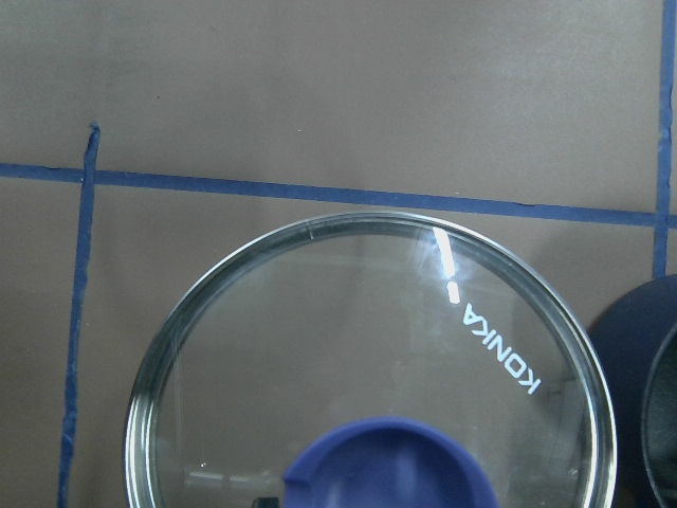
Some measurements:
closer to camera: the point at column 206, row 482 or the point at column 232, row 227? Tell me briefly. The point at column 206, row 482, by the look of it.
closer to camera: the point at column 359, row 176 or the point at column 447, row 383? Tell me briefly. The point at column 447, row 383, by the look of it.
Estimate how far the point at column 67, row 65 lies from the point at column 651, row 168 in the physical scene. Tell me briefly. Somewhere around 0.420 metres.
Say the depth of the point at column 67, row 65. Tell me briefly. Around 0.345 metres.
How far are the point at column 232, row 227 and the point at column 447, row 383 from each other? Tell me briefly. Roughly 0.188 metres in a straight line.
